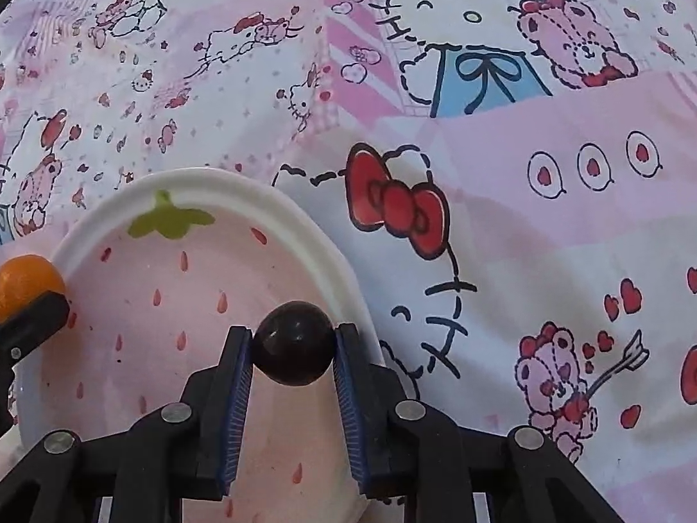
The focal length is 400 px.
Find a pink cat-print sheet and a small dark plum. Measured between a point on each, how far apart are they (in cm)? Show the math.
Pink cat-print sheet: pixel (565, 132), depth ≈ 11.6 cm
Small dark plum: pixel (293, 342), depth ≈ 10.8 cm
Difference in the image plane ≈ 12.1 cm
Depth difference = 11.6 - 10.8 = 0.8 cm
Distance = sqrt(difference in the image plane^2 + depth difference^2) = sqrt(12.1^2 + 0.8^2) = 12.1 cm
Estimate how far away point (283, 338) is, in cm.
10.9
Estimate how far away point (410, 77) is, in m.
0.15
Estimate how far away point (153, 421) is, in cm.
7.2
